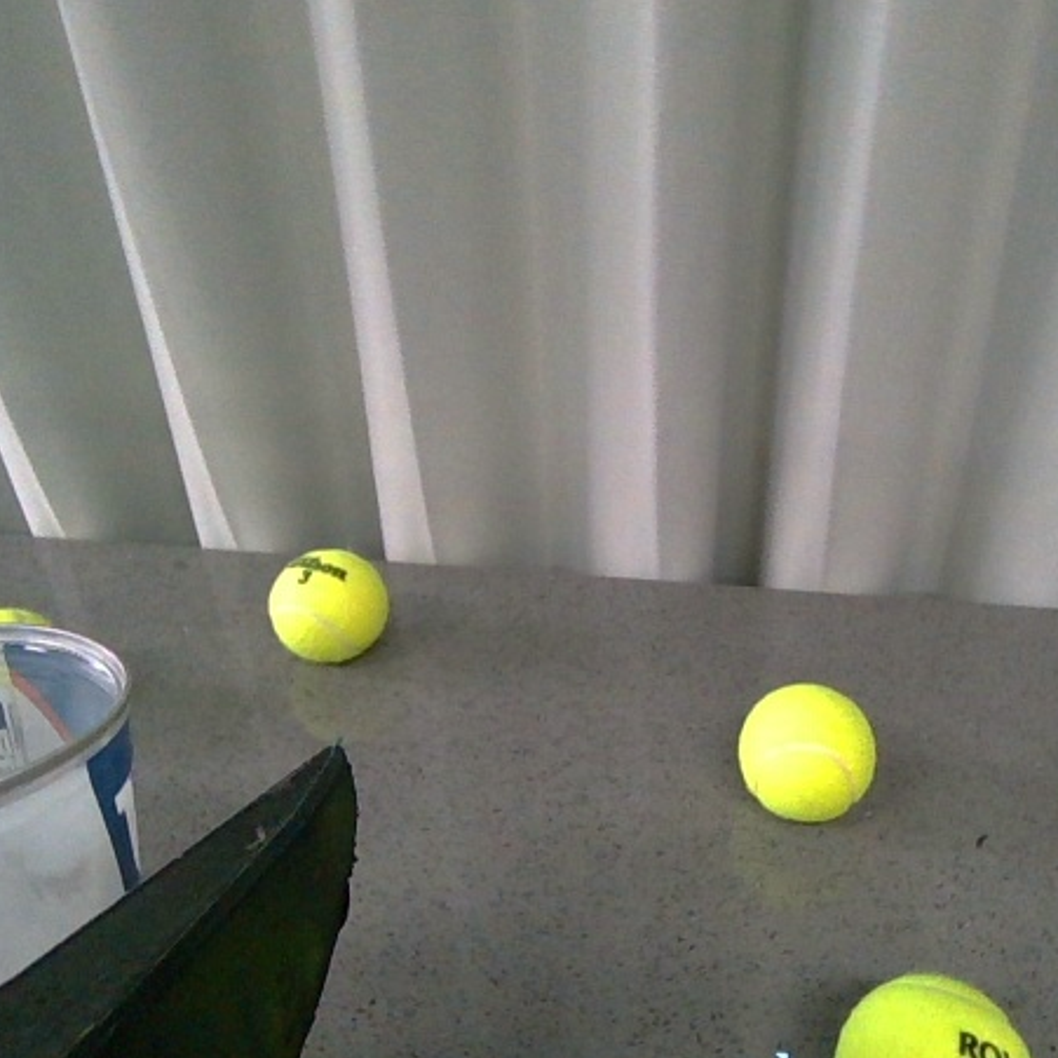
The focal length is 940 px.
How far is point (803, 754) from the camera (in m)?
0.440
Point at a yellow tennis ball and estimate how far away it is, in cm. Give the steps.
Location: (327, 604)
Edges: (287, 646), (369, 565)
Apparent size = √((369 − 287)² + (646 − 565)²) = 115 px
Actual size ≈ 6.8 cm
Distance = focal length × actual size / apparent size = 940 × 6.8 / 115 = 55.6 cm
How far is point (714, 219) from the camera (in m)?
0.552
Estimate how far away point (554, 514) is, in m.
0.690
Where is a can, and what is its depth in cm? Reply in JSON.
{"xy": [19, 798], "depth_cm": 22.1}
